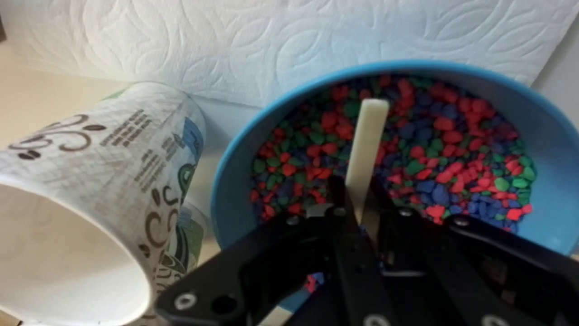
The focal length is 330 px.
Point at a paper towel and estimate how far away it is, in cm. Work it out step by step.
Pixel: (234, 50)
Edges: (19, 52), (551, 52)
Size in pixels = 551 - 19 = 532 px
Physical size ~ 28.6 cm
Depth = focal length * physical size / size in pixels = 330 * 28.6 / 532 = 17.7 cm
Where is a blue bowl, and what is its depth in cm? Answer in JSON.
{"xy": [549, 225], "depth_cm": 16.3}
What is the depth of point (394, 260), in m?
0.126
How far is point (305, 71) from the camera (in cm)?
18.5
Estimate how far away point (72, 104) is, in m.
0.206
